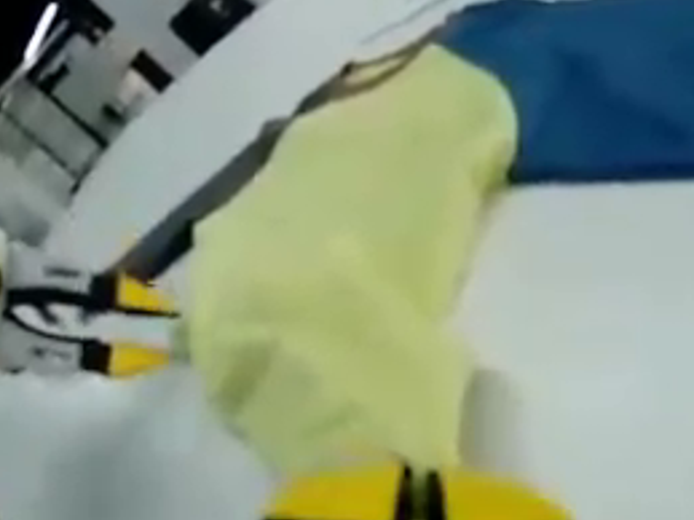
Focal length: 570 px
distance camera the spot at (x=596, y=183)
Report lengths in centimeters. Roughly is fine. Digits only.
21
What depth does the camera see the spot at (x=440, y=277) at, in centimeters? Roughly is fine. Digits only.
24
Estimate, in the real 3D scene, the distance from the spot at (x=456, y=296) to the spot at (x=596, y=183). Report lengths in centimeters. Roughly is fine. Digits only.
7
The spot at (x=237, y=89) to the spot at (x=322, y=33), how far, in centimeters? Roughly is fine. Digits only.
20
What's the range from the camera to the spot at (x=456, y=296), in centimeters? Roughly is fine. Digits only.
23
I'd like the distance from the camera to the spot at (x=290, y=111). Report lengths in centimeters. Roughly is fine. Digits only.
54
